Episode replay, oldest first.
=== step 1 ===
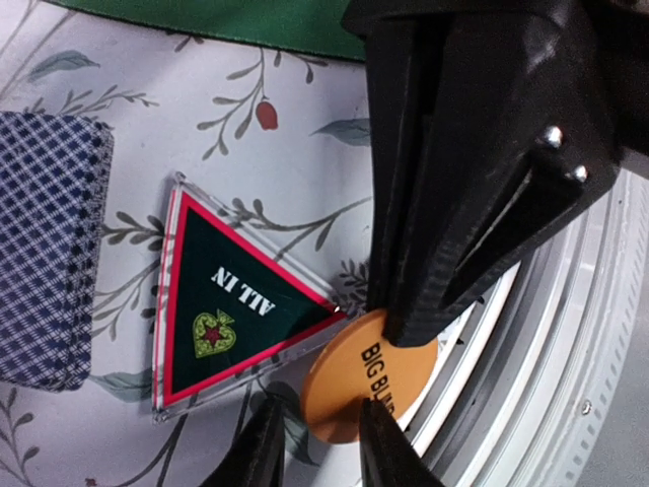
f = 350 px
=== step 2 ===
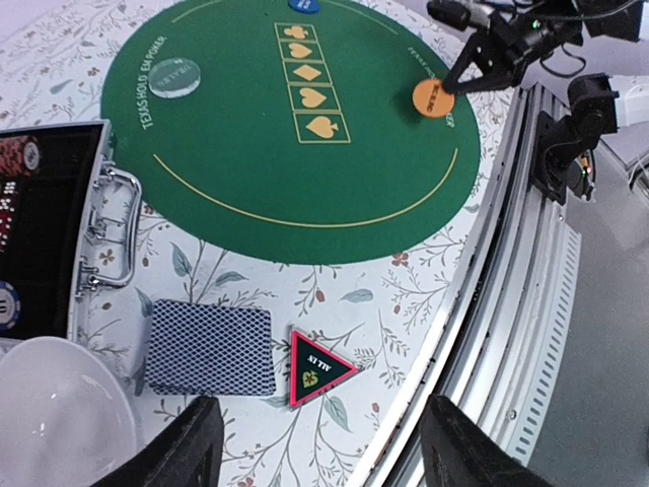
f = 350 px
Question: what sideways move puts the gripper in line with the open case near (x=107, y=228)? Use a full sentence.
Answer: Relative to the jaws, the side-to-side position of the open case near (x=107, y=228) is 18.6 cm left.

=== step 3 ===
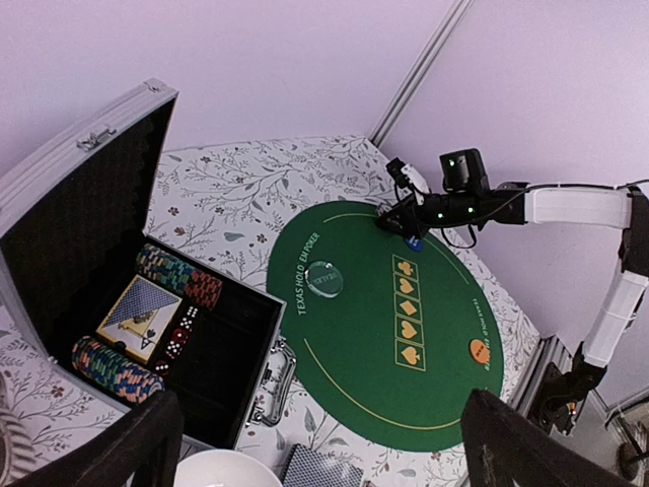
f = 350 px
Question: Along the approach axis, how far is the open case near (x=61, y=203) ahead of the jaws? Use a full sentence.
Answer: Measured along the approach axis, the fingertips are short of the open case near (x=61, y=203) by 12.5 cm.

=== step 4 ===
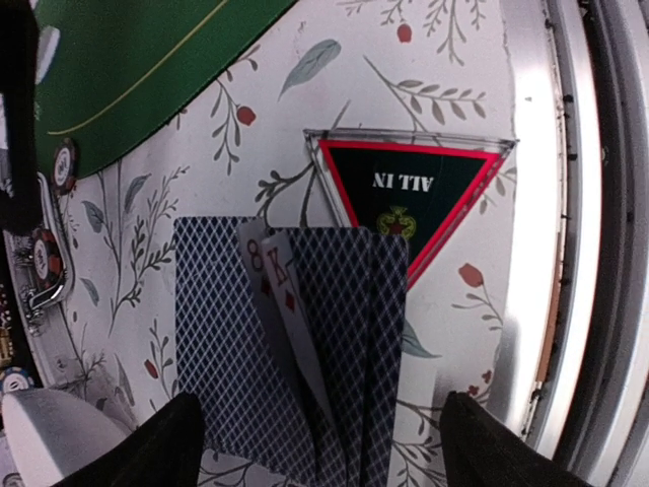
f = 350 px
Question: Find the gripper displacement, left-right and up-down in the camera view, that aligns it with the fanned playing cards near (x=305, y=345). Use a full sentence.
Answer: You point straight at the fanned playing cards near (x=305, y=345) after moving 0.4 cm left and 2.7 cm up.

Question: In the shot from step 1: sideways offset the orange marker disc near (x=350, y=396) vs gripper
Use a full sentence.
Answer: The left/right gap between the gripper fingers and the orange marker disc near (x=350, y=396) measures 0.8 cm right.

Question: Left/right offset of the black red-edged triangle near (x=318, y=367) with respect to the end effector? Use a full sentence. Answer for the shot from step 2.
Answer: In the left-right direction, the black red-edged triangle near (x=318, y=367) is displaced from the claw by 0.4 cm left.

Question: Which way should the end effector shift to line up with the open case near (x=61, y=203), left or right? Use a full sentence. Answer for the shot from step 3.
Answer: Aligning the TCP with the open case near (x=61, y=203) requires a shift to the left.

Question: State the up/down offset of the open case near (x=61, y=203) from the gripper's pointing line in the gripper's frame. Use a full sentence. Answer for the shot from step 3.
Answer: Measured in the wrist cam image, the open case near (x=61, y=203)'s vertical distance from the end effector's aim line is 2.5 cm up.

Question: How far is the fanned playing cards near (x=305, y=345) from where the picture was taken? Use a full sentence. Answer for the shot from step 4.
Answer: From the look of it, the fanned playing cards near (x=305, y=345) is 8.3 cm from the camera.

